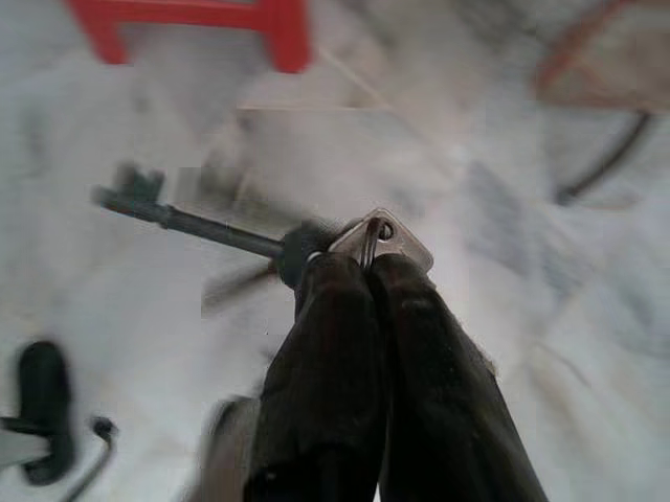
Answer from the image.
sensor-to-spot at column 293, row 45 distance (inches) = 23.1
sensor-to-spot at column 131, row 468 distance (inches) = 23.2
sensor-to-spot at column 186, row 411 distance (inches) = 23.6
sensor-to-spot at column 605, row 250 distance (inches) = 26.7
